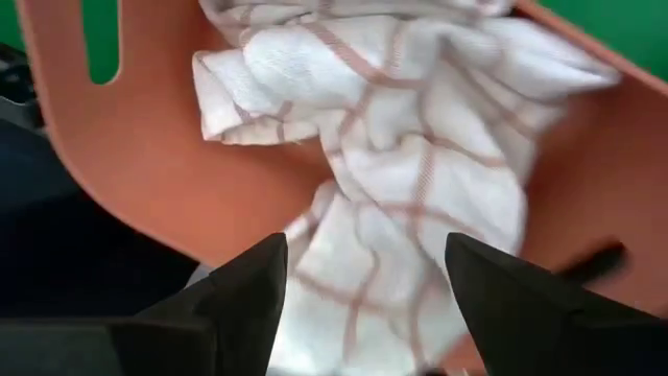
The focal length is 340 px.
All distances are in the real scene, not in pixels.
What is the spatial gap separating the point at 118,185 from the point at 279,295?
137 mm

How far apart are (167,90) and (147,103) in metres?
0.016

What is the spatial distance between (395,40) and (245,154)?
0.446ft

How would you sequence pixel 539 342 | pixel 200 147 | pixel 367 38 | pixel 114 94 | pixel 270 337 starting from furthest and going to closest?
pixel 200 147 → pixel 114 94 → pixel 367 38 → pixel 270 337 → pixel 539 342

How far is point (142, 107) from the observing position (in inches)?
7.73

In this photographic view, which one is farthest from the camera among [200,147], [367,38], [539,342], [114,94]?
[200,147]

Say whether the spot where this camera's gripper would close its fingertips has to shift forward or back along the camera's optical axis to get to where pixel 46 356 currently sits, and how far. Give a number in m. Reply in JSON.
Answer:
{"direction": "back", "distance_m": 0.073}

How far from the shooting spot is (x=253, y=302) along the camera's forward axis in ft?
0.243

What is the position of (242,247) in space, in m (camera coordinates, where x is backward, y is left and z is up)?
(-0.210, 0.060, -0.034)

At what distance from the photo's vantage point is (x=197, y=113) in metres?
0.227

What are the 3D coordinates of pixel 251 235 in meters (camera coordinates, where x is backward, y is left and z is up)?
(-0.217, 0.056, -0.028)

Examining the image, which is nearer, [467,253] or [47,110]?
[467,253]

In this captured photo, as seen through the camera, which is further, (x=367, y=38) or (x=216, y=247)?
(x=216, y=247)

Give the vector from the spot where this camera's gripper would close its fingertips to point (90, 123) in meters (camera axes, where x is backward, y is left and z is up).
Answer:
(-0.061, 0.137, 0.053)

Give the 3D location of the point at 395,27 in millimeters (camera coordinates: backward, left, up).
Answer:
(-144, -24, 70)

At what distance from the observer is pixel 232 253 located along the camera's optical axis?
20.4 centimetres

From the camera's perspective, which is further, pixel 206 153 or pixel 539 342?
pixel 206 153

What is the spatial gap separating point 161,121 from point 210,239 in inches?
3.11

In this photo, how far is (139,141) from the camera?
19.6 centimetres

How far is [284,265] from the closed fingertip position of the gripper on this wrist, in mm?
28

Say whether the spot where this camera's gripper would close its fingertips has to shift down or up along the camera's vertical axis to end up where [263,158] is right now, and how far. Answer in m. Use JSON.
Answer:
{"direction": "up", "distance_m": 0.043}

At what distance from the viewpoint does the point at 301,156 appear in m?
0.241

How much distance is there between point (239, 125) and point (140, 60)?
0.207ft

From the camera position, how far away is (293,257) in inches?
7.55

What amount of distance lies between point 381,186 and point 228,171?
11.4 centimetres

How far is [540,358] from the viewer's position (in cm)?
6.6

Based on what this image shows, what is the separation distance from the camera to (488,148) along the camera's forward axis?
15.9 cm
